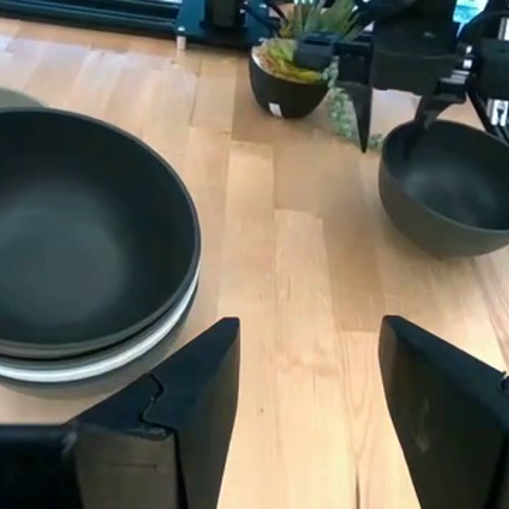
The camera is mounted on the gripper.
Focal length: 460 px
**Taking x to grow rightward, would the offset dx = x_object - x_centre for the top black bowl at (38, 228) be negative or positive?**
Negative

**Were the photo reflected across its horizontal midline, where would the top black bowl at (38, 228) end up, right or left?**
Left

